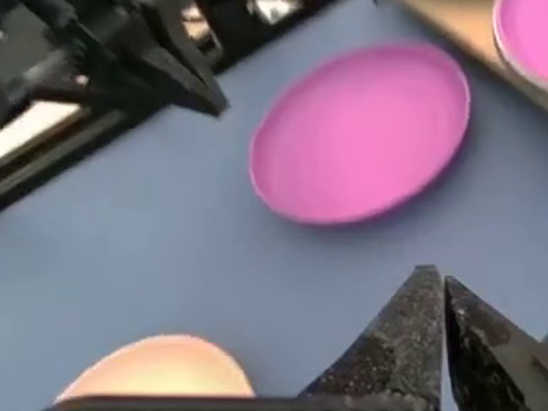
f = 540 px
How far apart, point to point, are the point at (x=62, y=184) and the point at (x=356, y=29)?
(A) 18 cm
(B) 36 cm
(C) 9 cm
B

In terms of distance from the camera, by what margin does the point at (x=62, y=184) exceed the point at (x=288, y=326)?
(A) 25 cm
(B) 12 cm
A

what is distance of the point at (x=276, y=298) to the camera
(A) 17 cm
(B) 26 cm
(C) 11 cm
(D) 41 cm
D

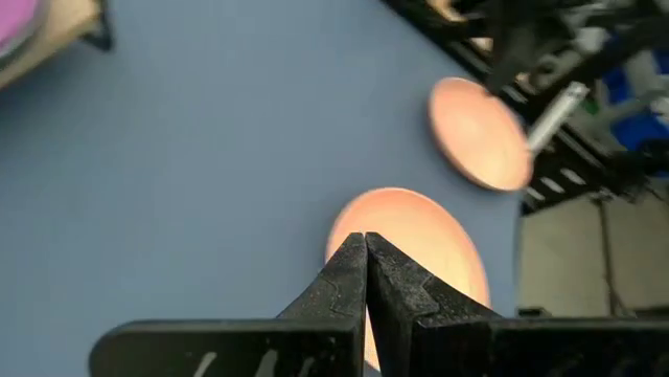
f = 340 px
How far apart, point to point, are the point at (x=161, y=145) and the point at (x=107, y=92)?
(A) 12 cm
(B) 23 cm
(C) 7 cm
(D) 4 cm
C

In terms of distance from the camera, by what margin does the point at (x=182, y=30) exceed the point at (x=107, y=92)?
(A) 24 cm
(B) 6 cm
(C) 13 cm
B

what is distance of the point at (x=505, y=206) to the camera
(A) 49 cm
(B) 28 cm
A

